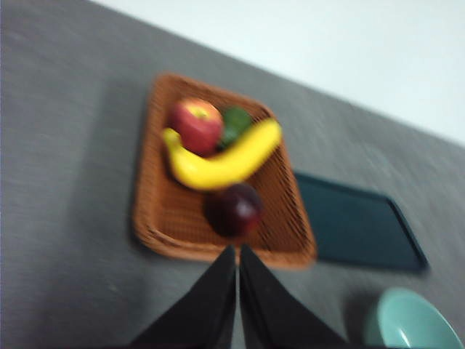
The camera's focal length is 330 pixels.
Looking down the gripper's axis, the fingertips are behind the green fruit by 35.3 centimetres.
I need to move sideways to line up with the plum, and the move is 0.6 centimetres left.
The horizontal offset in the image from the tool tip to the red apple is 5.0 centimetres left.
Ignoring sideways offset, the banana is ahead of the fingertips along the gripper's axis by 28.0 centimetres.
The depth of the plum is 35.4 centimetres.
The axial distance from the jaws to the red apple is 28.8 centimetres.
